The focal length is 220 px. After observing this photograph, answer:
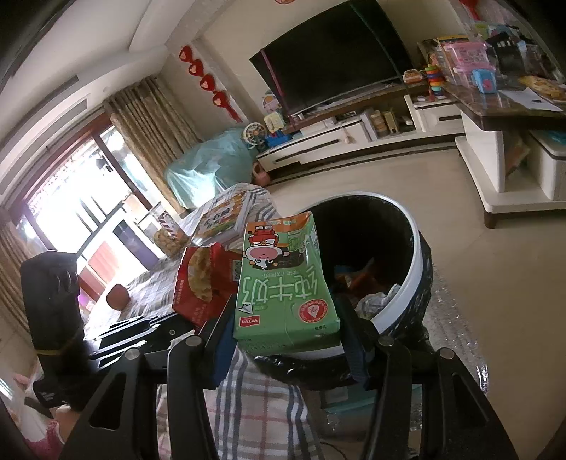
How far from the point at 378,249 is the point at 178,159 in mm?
2556

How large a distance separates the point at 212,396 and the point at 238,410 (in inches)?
1.53

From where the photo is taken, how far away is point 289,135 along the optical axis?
1705 millimetres

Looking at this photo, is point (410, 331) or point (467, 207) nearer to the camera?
point (410, 331)

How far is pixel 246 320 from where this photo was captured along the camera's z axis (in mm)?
90

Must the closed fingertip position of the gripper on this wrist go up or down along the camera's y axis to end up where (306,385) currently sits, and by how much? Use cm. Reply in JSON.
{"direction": "down", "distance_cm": 7.3}

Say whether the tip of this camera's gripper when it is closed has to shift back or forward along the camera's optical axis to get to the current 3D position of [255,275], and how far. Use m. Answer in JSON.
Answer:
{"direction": "back", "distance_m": 0.020}

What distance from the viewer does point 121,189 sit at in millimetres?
2588

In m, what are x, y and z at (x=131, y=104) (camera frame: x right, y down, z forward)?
(-1.877, -1.666, 1.705)

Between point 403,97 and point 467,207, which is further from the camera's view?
point 403,97

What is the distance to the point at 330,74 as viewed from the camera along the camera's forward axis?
1.20 metres

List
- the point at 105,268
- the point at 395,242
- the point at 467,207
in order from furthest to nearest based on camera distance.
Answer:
1. the point at 105,268
2. the point at 467,207
3. the point at 395,242

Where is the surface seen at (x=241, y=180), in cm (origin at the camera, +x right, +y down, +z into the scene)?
(-41.4, -56.0, 189.5)

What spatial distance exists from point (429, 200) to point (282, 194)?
1.15 metres

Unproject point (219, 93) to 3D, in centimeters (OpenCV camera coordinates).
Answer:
(-69.7, -154.3, 178.3)

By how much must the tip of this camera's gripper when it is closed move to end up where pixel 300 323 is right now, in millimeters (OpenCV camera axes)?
(4, -3, -45)

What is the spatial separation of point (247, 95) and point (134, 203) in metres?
2.38

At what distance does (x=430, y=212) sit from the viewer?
0.80 m

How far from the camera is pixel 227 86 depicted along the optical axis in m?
1.75

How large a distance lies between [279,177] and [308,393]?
6.568 ft

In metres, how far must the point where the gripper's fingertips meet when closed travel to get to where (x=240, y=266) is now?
0.05

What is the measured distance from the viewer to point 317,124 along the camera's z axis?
148.7 cm

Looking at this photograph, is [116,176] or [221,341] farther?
[116,176]

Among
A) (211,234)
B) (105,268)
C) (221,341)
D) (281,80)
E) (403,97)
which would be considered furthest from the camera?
(105,268)

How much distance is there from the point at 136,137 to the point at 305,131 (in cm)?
192.4

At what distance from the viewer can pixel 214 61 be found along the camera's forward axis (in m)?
1.59

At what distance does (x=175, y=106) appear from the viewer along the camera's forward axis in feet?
7.12
